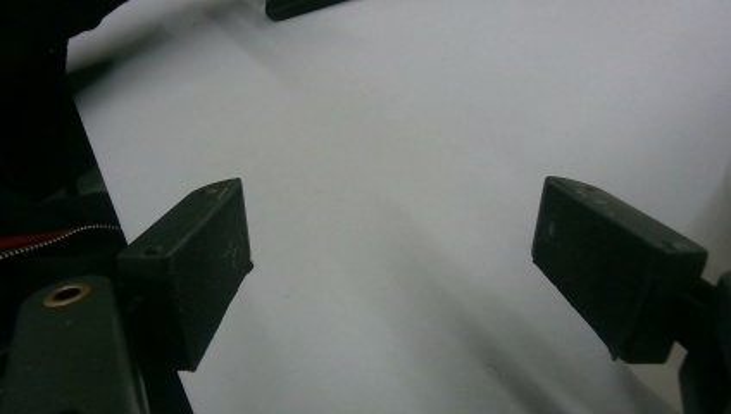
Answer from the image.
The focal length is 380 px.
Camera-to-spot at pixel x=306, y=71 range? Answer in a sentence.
In camera coordinates, the spot at pixel x=306, y=71 has a depth of 0.280 metres.

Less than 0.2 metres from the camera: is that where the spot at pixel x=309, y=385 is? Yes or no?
Yes

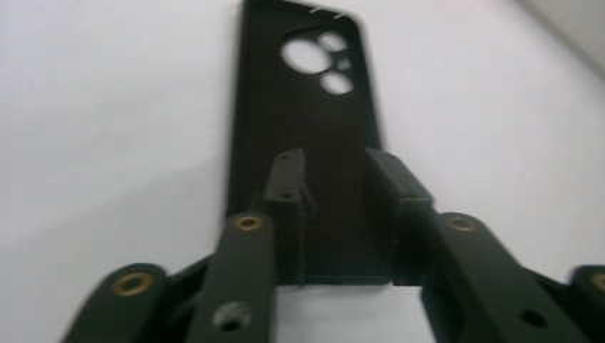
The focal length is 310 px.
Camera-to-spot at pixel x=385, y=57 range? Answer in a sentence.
In camera coordinates, the spot at pixel x=385, y=57 has a depth of 0.216 metres.

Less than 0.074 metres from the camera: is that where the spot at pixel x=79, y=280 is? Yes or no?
No

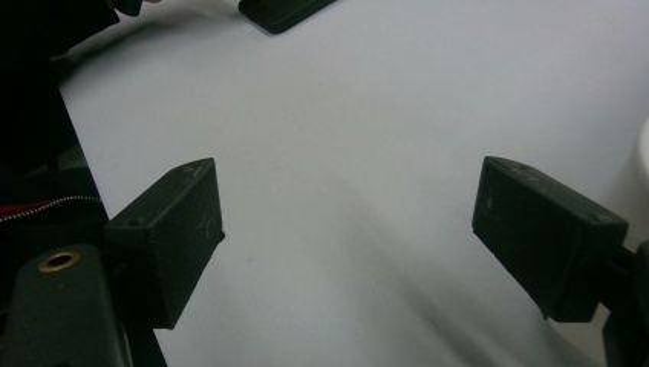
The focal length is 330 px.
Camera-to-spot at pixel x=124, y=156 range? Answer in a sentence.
In camera coordinates, the spot at pixel x=124, y=156 has a depth of 0.247 metres.

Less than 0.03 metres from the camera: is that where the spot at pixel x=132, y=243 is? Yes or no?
No

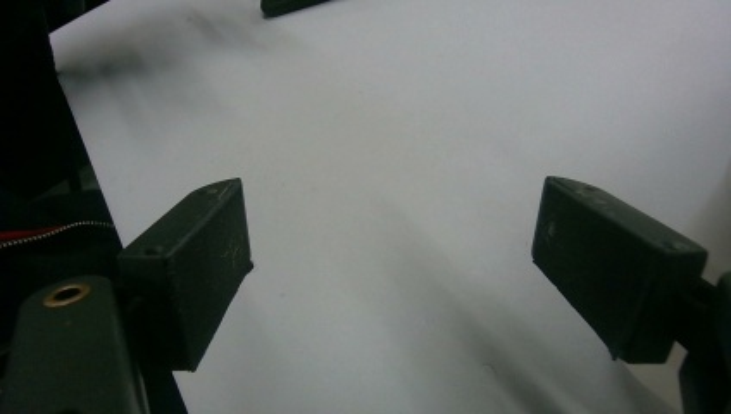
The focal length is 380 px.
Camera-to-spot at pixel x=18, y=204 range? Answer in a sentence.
In camera coordinates, the spot at pixel x=18, y=204 has a depth of 0.252 metres.

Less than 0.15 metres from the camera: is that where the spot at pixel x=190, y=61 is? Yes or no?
No

